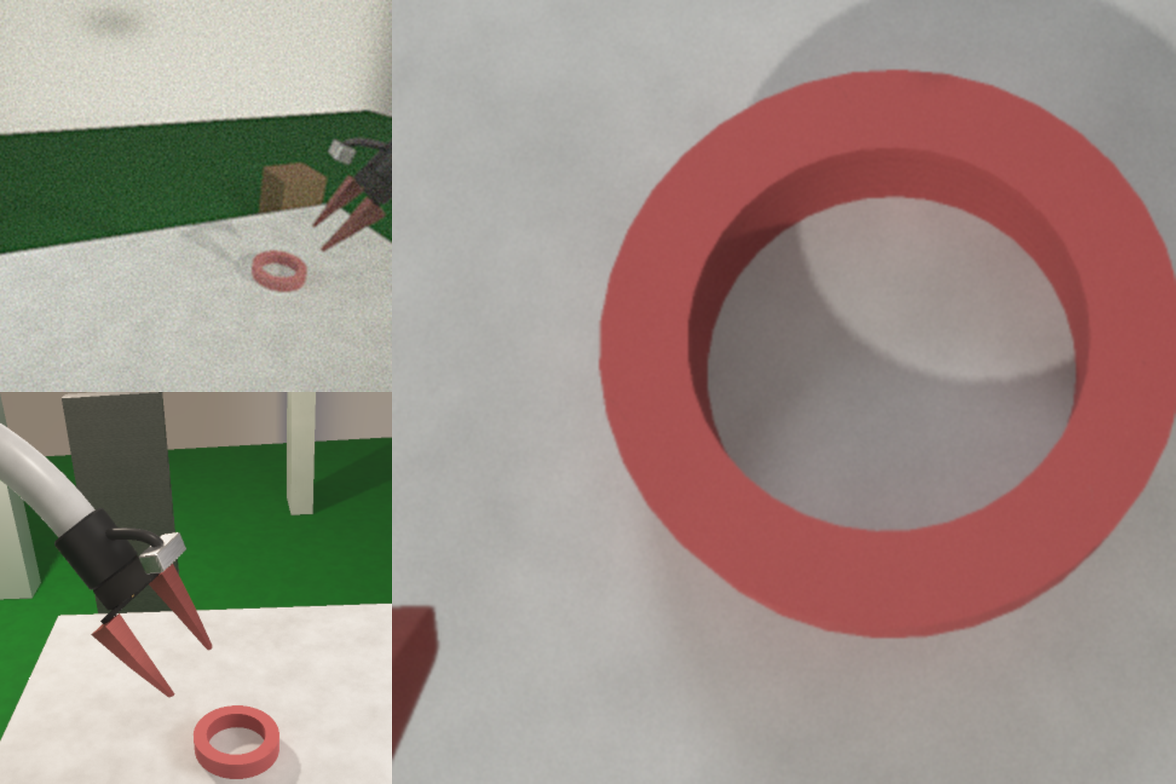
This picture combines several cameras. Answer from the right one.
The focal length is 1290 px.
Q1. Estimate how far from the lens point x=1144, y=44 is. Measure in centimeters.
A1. 27.9 cm

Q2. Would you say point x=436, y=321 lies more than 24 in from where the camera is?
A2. No

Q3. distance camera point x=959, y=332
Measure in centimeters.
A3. 26.6 cm

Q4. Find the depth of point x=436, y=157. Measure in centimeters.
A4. 29.0 cm

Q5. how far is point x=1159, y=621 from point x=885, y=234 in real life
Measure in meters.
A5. 0.096 m

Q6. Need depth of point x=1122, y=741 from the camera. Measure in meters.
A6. 0.242 m

